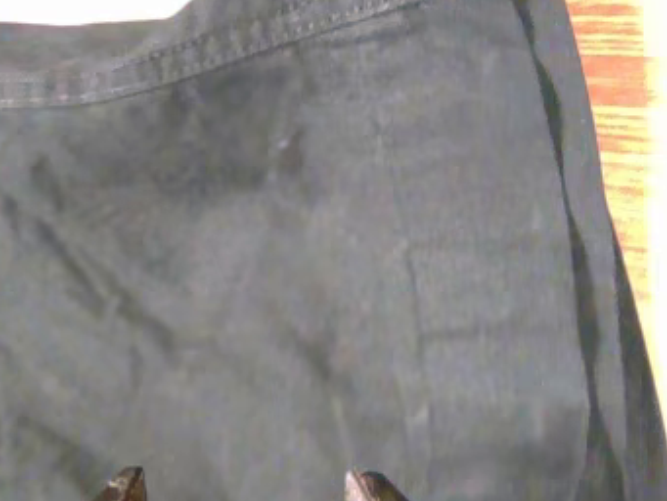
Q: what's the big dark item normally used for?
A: wearing as clothing
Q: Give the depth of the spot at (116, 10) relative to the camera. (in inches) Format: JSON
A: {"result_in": 9.7}
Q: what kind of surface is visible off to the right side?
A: a striped, wood-look surface
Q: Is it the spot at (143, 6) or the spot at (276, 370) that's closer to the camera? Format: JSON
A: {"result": "spot at (276, 370)"}
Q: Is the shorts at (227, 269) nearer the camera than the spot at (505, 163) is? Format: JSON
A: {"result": false}
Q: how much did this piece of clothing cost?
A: can't tell the price from a photo.
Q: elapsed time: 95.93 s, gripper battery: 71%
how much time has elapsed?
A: 95.93 s
